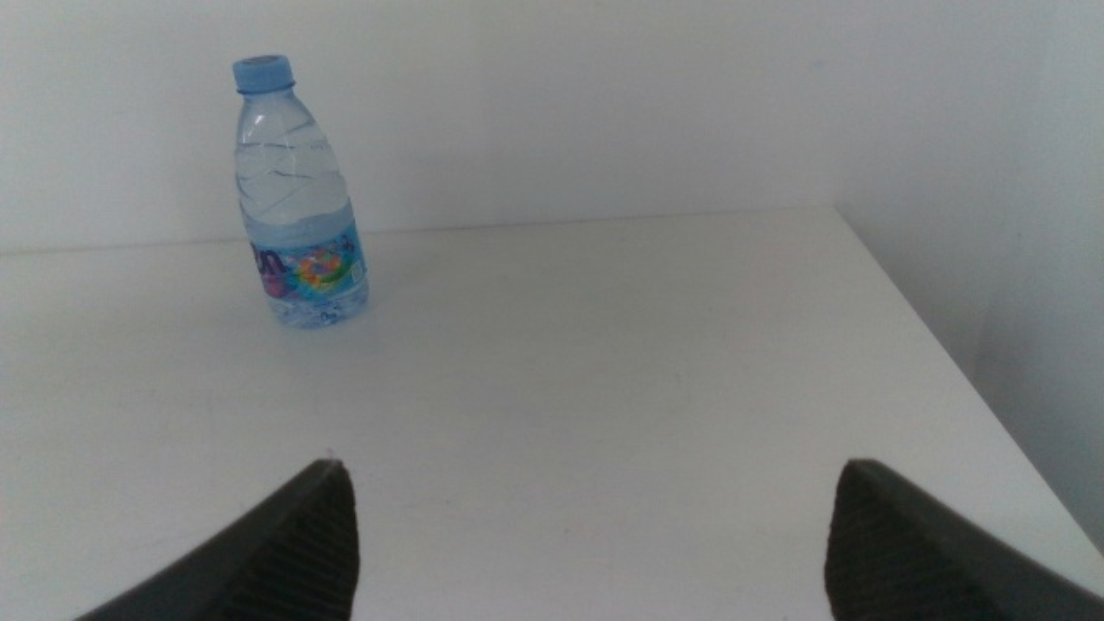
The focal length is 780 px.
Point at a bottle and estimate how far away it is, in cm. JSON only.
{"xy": [294, 195], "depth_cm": 47.6}
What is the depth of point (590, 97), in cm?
59.7
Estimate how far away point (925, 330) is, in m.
0.474
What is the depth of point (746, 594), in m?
0.311
